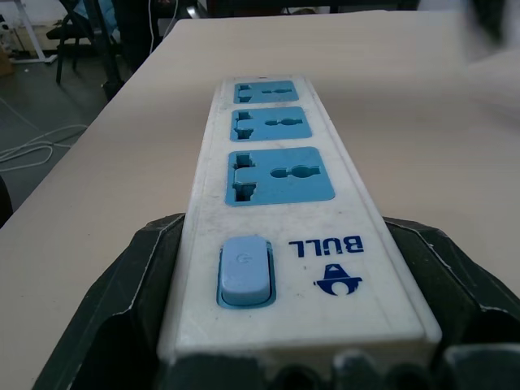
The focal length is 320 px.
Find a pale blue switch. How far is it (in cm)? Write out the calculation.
Position in the image: (244, 270)
Endpoints: (218, 271), (271, 271)
Span in pixels = 271 - 218 = 53 px
Real span ≈ 1.1 cm
Distance from the camera = focal length × real span / span in pixels = 320 × 1.1 / 53 = 6.6 cm
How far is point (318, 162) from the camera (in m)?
0.106
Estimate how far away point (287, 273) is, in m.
0.069
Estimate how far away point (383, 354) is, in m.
0.059
